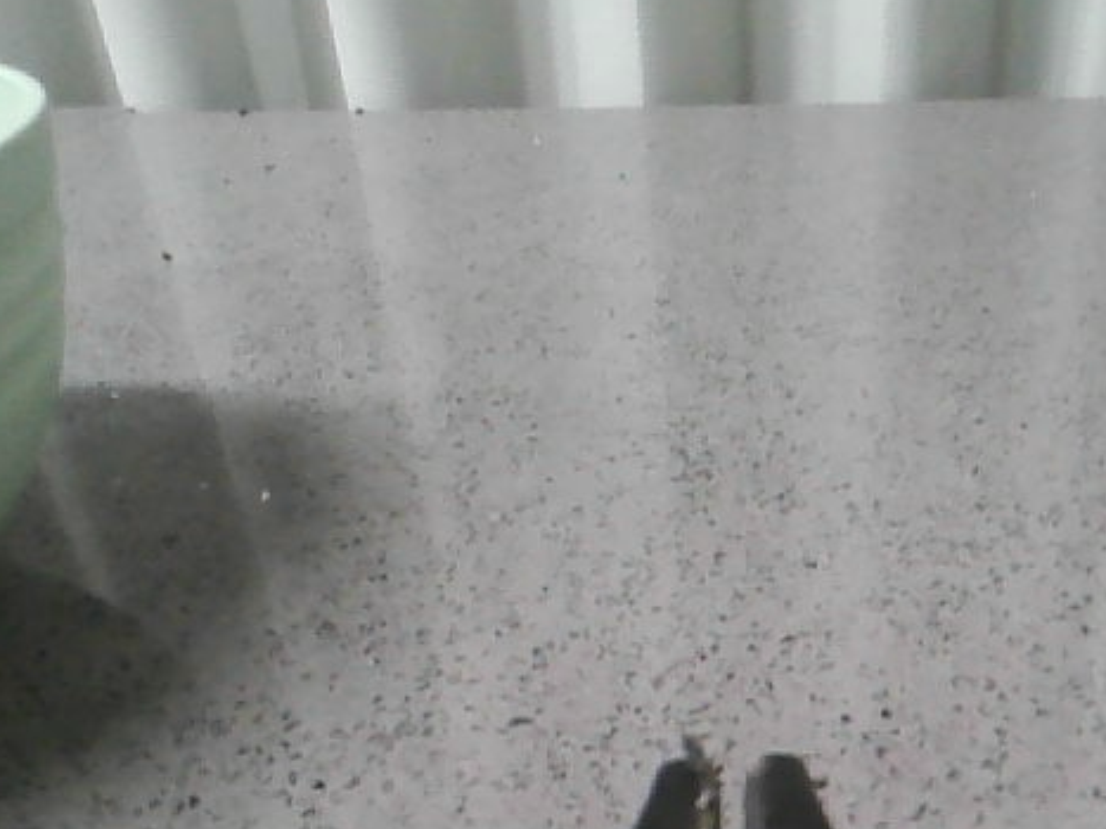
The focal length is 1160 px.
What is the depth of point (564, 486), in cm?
28.6
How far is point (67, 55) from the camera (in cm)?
66.2
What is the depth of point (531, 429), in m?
0.31
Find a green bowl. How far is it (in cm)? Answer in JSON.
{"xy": [5, 223], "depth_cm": 19.6}
